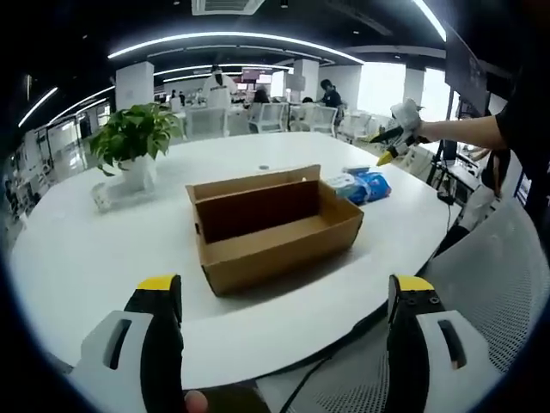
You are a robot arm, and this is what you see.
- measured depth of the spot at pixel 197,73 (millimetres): 4716
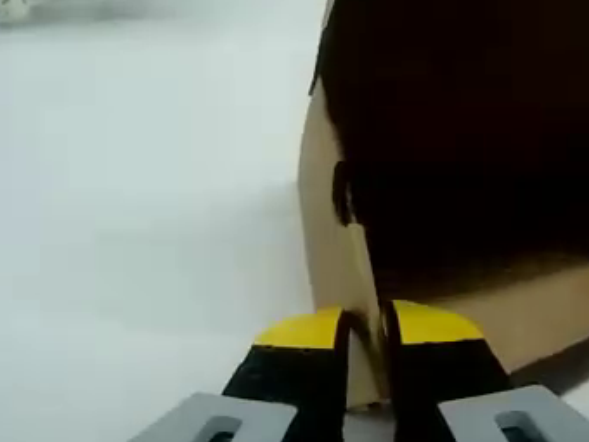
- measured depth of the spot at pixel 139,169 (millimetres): 235
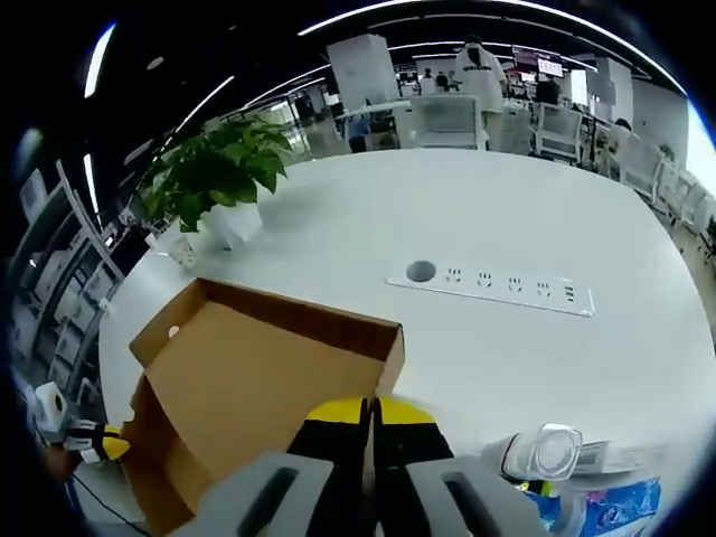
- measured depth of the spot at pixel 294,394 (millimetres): 162
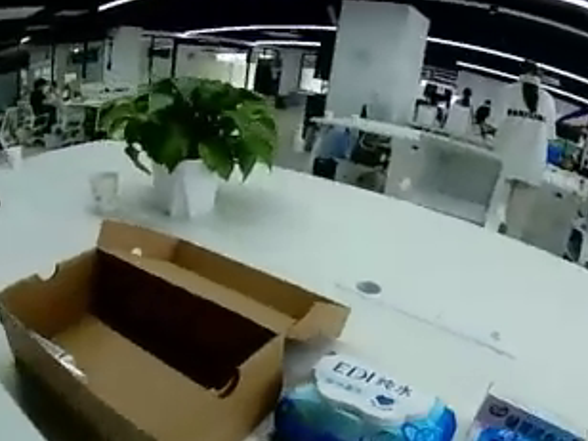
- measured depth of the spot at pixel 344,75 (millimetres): 5316
